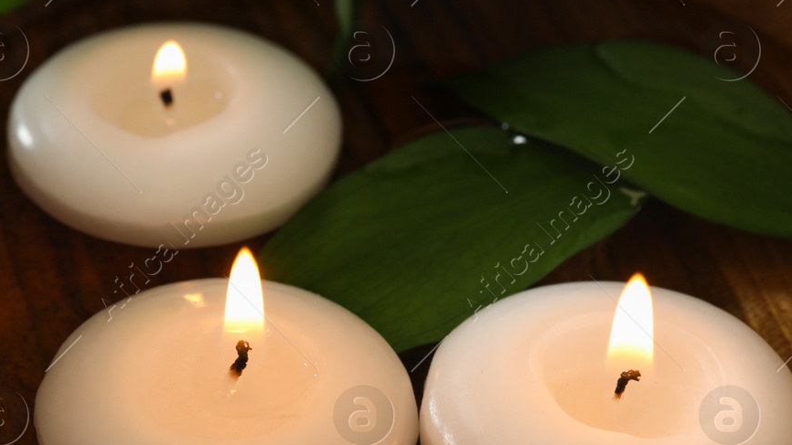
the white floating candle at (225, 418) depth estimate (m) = 0.228
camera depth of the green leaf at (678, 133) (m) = 0.271
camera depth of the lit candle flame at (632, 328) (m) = 0.231
